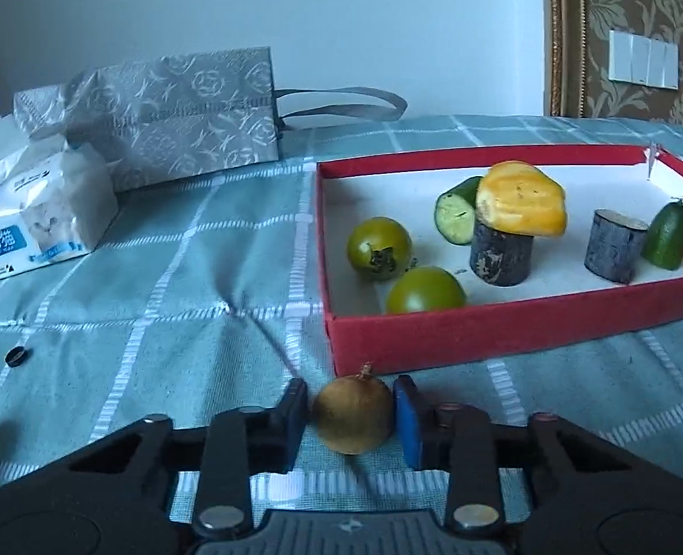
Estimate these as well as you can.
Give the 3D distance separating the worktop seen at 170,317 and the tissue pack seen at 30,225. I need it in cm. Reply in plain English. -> The worktop seen at 170,317 and the tissue pack seen at 30,225 are 16.9 cm apart.
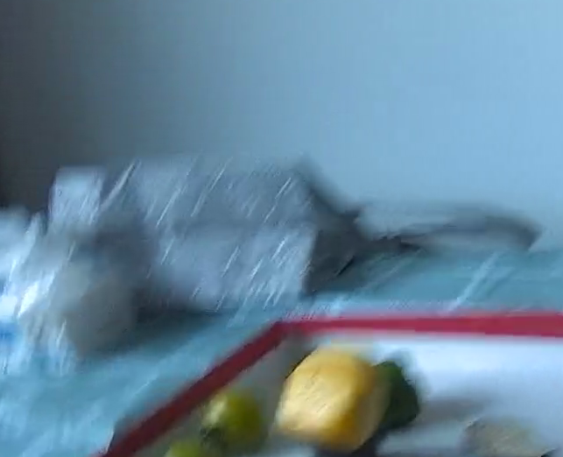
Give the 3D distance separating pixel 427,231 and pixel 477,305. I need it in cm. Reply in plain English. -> Pixel 427,231 and pixel 477,305 are 19.3 cm apart.
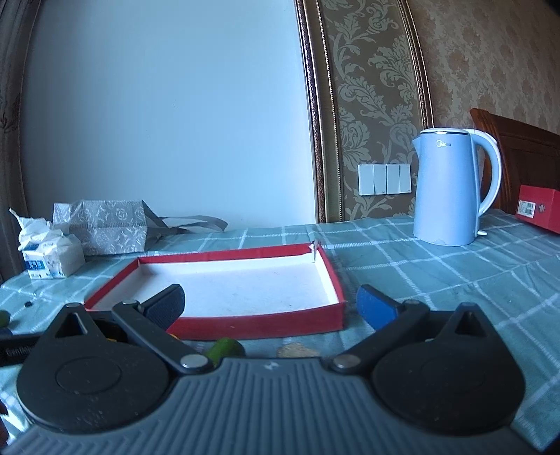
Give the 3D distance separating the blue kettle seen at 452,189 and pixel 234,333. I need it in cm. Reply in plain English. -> The blue kettle seen at 452,189 and pixel 234,333 are 45.9 cm apart.
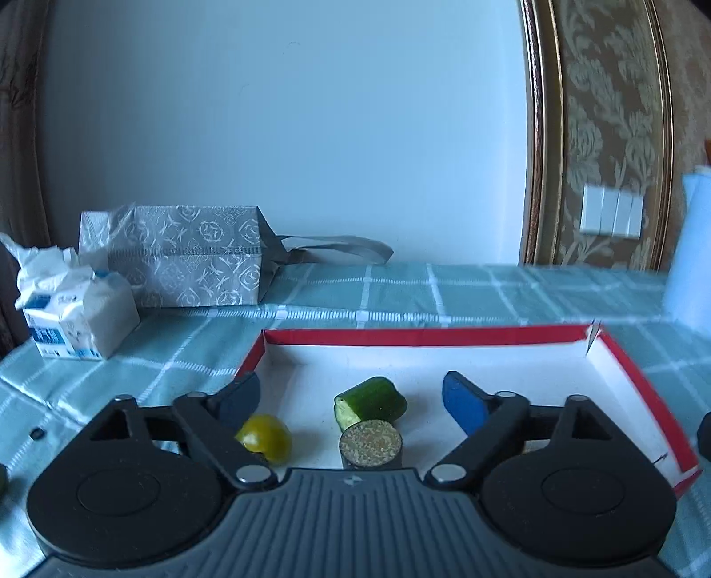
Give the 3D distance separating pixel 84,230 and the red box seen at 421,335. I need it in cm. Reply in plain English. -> Pixel 84,230 and the red box seen at 421,335 are 46.5 cm apart.
